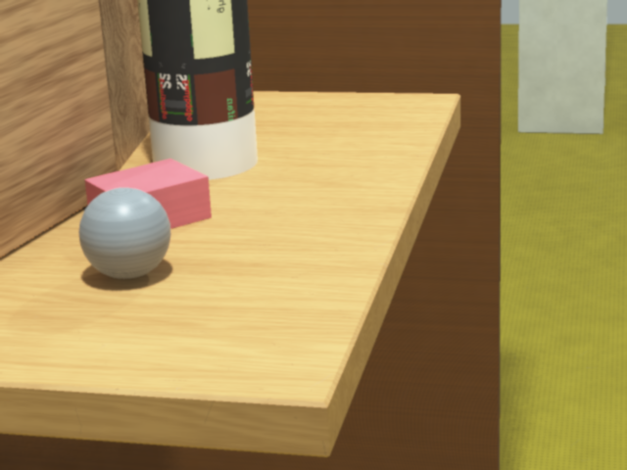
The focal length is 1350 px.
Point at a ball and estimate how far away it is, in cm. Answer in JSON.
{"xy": [124, 233], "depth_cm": 75.4}
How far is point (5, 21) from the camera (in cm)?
79.8
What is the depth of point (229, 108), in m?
0.933
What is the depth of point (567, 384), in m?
2.534
